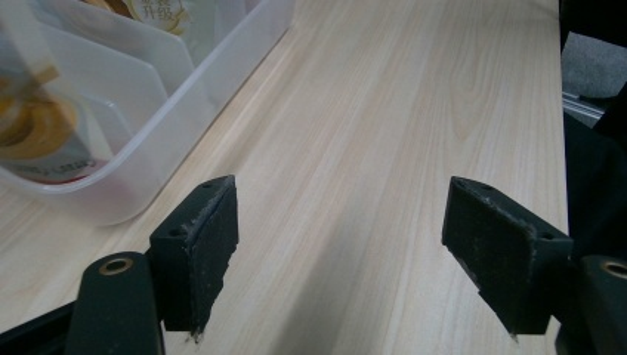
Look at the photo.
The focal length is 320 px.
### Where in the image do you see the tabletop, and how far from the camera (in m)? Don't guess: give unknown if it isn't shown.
(385, 133), 0.211 m

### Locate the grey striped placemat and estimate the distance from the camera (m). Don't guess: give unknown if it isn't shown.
unknown

